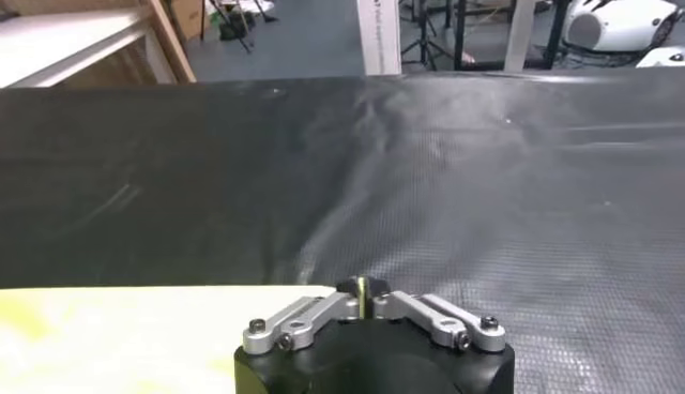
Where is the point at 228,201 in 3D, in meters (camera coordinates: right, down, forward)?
(-0.103, -0.001, 0.315)

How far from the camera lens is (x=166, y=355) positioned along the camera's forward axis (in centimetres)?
20.5

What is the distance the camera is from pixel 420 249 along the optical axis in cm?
24.8

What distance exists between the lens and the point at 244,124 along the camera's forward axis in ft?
1.358

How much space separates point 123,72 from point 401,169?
1.176 meters

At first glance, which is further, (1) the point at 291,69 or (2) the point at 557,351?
(1) the point at 291,69

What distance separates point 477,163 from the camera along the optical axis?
30.7 cm

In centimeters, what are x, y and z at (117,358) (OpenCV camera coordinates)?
(-13.6, 9.3, 20.9)

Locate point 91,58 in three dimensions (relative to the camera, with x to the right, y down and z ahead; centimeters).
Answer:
(-65.3, -37.3, 90.1)

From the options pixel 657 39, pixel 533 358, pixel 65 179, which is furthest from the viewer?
pixel 657 39

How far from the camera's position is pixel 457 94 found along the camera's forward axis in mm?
399

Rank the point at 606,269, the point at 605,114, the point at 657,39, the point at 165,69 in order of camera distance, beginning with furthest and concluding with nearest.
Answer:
the point at 657,39
the point at 165,69
the point at 605,114
the point at 606,269

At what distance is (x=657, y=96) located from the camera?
0.344 metres

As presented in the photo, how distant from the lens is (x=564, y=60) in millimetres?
2149

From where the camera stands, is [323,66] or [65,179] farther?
[323,66]

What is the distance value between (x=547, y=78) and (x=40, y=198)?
0.563 m

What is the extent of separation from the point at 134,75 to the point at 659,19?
265.7 cm

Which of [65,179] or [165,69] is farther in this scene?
[165,69]

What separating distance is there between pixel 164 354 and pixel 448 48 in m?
2.711

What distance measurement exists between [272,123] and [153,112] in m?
0.187

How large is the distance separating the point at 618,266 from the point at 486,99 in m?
0.225

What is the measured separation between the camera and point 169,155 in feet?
1.264

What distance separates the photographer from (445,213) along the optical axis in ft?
0.886
